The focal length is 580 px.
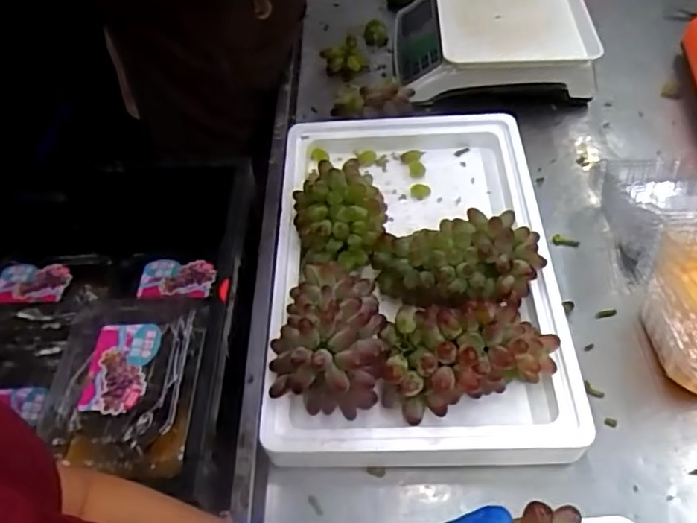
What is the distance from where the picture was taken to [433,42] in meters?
0.86

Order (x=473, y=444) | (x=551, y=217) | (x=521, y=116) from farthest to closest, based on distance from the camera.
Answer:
1. (x=521, y=116)
2. (x=551, y=217)
3. (x=473, y=444)

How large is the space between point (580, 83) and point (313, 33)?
46.5 cm

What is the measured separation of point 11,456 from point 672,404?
0.58 meters

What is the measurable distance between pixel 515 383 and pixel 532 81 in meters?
0.45

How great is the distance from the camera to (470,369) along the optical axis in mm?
512

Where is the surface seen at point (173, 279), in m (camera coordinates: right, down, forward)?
(-0.219, 0.022, 0.728)

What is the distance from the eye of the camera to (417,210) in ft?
2.37

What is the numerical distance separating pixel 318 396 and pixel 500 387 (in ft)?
0.56

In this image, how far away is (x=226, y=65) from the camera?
822mm

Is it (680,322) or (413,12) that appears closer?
(680,322)

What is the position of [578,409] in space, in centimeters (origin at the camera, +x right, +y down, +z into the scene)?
(20.9, 13.4, 52.7)

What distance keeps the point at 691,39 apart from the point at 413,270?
582 millimetres

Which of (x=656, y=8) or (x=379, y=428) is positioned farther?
(x=656, y=8)

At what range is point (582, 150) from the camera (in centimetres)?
79.3

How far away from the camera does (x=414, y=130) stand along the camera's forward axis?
30.20 inches

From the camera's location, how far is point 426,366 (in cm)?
50.9

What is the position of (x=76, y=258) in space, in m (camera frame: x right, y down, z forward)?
(-0.369, -0.005, 0.789)

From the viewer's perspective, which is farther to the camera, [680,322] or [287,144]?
[287,144]

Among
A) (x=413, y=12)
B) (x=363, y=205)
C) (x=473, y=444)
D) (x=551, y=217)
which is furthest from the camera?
(x=413, y=12)

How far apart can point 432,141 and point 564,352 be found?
0.34 m

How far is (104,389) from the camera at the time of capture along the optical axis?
1.713 ft

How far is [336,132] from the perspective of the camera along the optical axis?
0.77m
